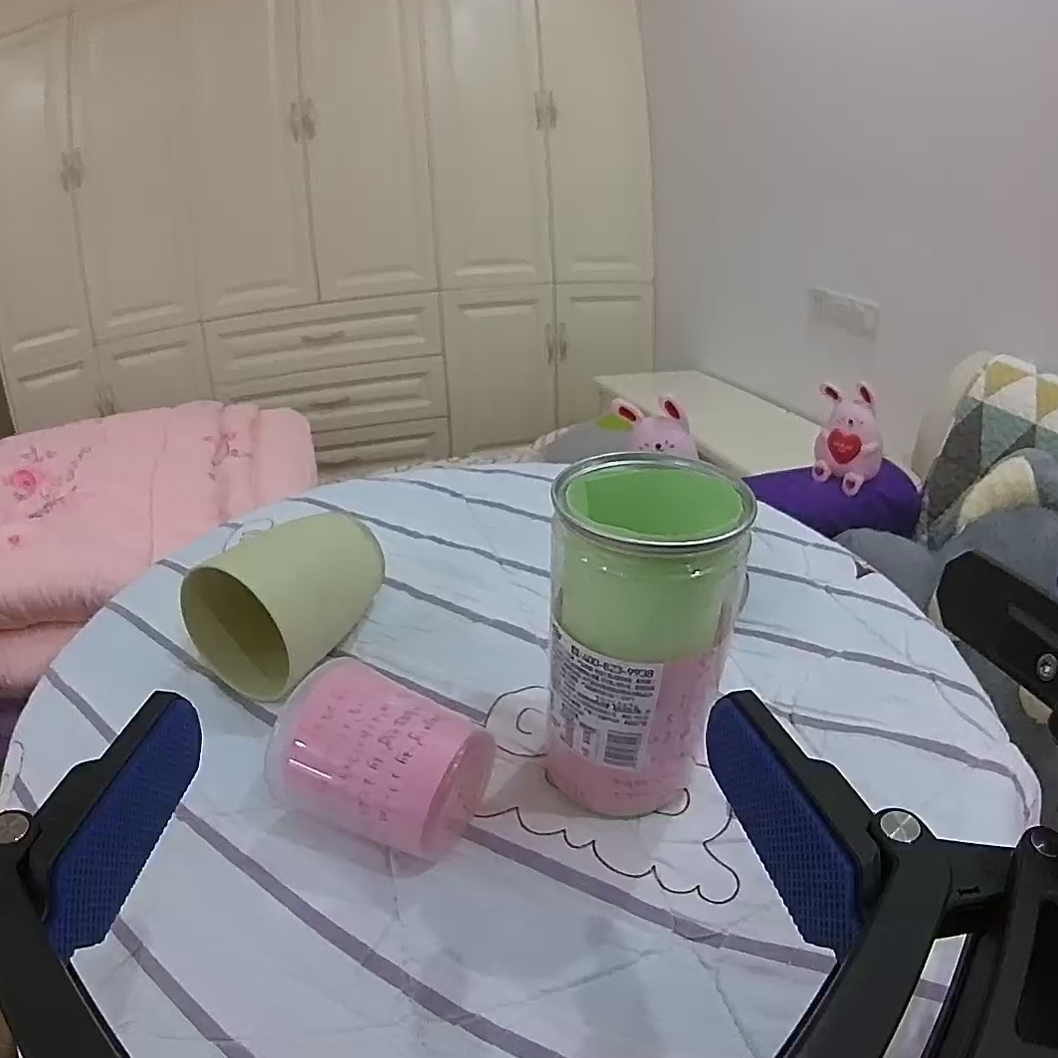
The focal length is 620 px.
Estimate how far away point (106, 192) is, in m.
1.547
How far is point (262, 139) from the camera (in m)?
1.591
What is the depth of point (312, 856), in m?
0.211
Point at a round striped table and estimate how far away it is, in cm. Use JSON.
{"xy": [464, 980], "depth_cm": 16.1}
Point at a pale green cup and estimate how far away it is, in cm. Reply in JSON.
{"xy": [282, 607], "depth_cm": 27.6}
